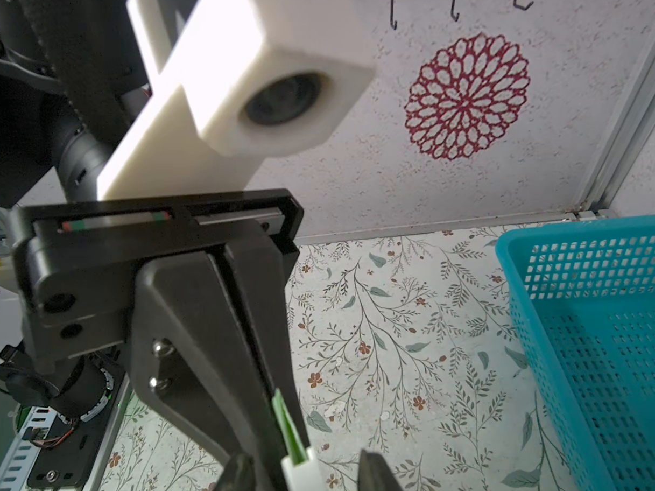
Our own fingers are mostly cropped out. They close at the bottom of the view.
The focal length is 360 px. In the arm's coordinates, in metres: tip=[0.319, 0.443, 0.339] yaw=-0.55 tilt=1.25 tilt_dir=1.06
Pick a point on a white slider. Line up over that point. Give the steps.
White slider: at (306, 485)
Where the gripper would land: (308, 476)
Error right in the image ≈ -0.001 m
Error up in the image ≈ -0.002 m
Image right, in the arm's axes = (cos(yaw), sin(yaw)) = (cos(-0.55), sin(-0.55)) = (0.853, -0.523)
Image up, in the arm's axes = (-sin(yaw), cos(yaw)) = (0.523, 0.853)
Move = error right × image right + error up × image up = -0.001 × (0.853, -0.523) + (-0.002) × (0.523, 0.853) = (-0.002, -0.001) m
New position = tip + move = (0.319, 0.443) + (-0.002, -0.001) = (0.317, 0.442) m
Distance to move = √((-0.002)² + (-0.001)²) = 0.002 m
Lined up before the move (within 0.02 m)? 0.002 < 0.02, so yes
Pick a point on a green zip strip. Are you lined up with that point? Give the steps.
Green zip strip: at (286, 424)
Where the gripper would land: (308, 476)
Error right in the image ≈ -0.006 m
Error up in the image ≈ 0.012 m
Image right, in the arm's axes = (cos(yaw), sin(yaw)) = (cos(-0.55), sin(-0.55)) = (0.853, -0.523)
Image up, in the arm's axes = (-sin(yaw), cos(yaw)) = (0.523, 0.853)
Move = error right × image right + error up × image up = -0.006 × (0.853, -0.523) + 0.012 × (0.523, 0.853) = (0.001, 0.013) m
New position = tip + move = (0.319, 0.443) + (0.001, 0.013) = (0.320, 0.456) m
Distance to move = √(0.001² + 0.013²) = 0.013 m
Lined up (within 0.02 m)? 0.013 < 0.02, so yes
